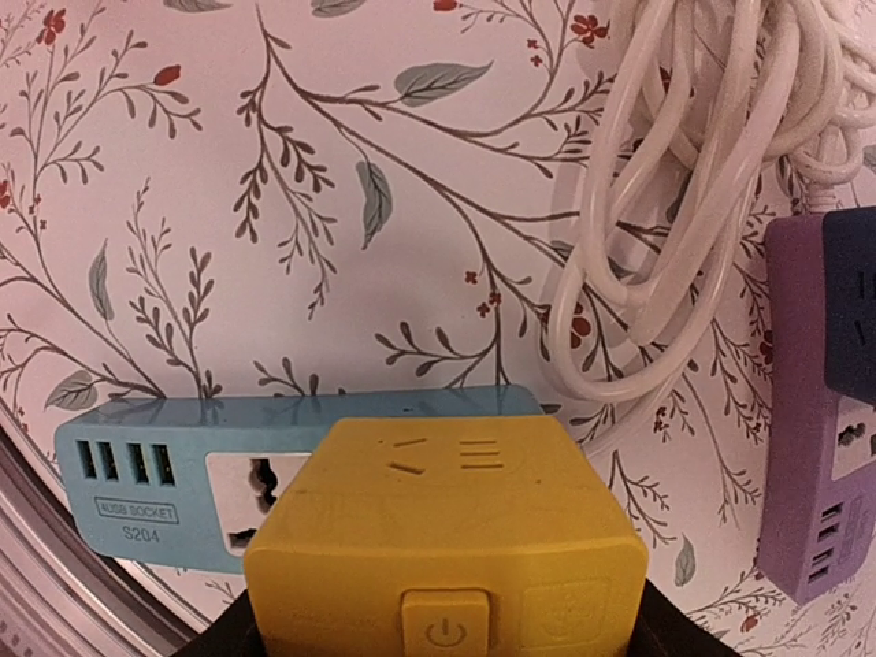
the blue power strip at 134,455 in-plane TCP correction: Left: 9.3 cm, then up: 0.3 cm
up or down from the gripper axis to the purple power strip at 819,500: Down
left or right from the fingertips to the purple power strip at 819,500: Right
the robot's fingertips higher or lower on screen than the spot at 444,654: Higher
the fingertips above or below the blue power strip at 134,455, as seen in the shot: Below
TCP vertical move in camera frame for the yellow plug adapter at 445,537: Up
